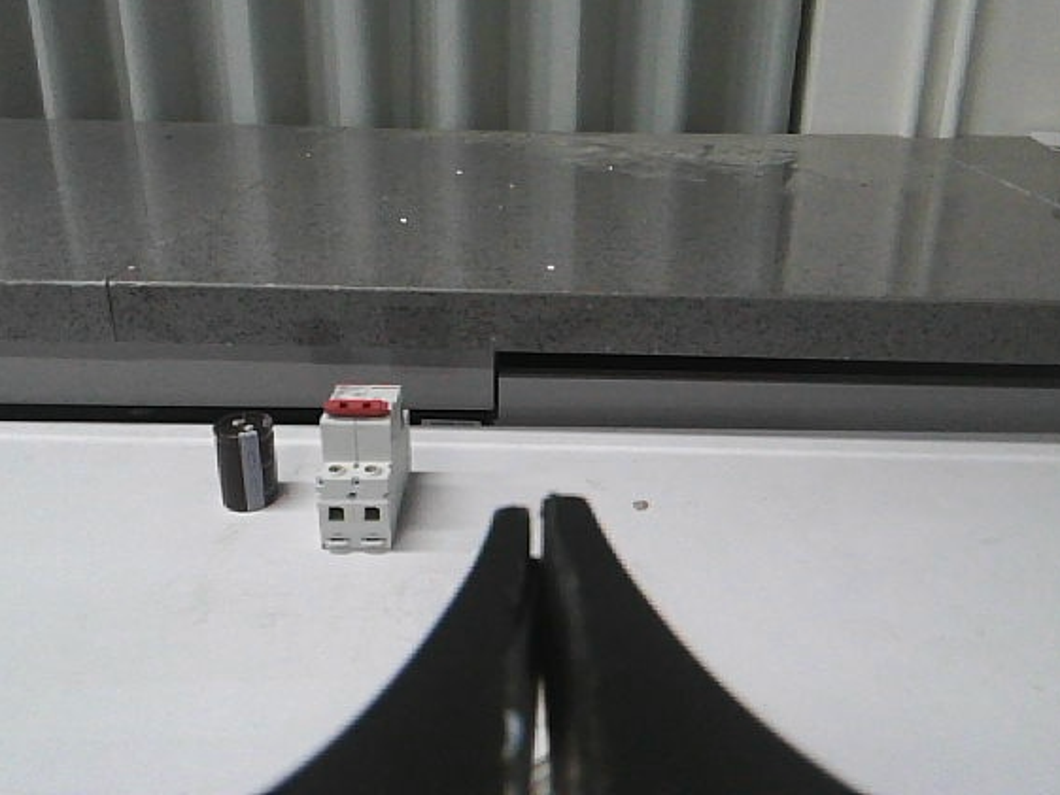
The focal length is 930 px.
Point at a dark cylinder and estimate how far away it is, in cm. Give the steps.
Pixel: (244, 431)
Edges: (242, 412), (249, 510)
Apparent span = √((249 − 242)² + (510 − 412)²) = 98 px
Physical span ≈ 5.1 cm
Depth = focal length × physical span / apparent span = 930 × 5.1 / 98 = 48.4 cm
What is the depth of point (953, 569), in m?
0.453
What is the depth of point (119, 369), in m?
0.583
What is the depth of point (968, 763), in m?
0.343
